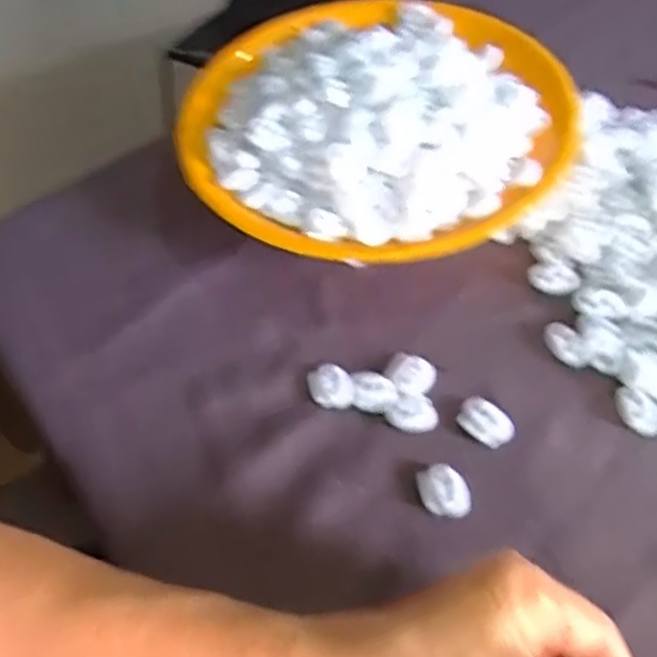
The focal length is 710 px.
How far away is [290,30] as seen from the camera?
510 millimetres

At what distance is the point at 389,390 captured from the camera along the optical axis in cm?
36.4

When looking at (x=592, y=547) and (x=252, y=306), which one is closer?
(x=592, y=547)

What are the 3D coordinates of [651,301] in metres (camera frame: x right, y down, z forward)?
(0.172, -0.014, 0.372)

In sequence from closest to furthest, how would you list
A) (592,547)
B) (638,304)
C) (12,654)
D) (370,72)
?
(12,654)
(592,547)
(638,304)
(370,72)

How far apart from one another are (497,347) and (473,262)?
0.196 ft

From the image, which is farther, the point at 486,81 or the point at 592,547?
the point at 486,81

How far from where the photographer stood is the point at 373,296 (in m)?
0.402

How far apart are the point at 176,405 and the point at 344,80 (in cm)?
21.8

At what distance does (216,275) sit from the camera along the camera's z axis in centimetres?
42.2

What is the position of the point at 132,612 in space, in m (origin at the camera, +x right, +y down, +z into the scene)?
(-0.068, 0.099, 0.250)

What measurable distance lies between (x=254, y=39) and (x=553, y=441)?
34.9cm

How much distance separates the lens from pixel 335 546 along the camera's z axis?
1.068 feet

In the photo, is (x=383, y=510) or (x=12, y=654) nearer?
(x=12, y=654)

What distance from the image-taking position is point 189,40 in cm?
90.6

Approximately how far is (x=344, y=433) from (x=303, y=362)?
0.160ft

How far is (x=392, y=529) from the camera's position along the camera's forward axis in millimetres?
327

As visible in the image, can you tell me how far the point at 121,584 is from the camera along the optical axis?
25.9cm

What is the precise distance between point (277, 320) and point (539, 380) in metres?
0.146

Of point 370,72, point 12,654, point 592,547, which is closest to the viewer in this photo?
point 12,654

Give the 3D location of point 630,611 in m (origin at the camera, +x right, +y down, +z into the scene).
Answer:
(0.129, 0.120, 0.299)

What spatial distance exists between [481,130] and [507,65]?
3.35 inches

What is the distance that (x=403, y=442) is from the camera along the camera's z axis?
35.0 cm
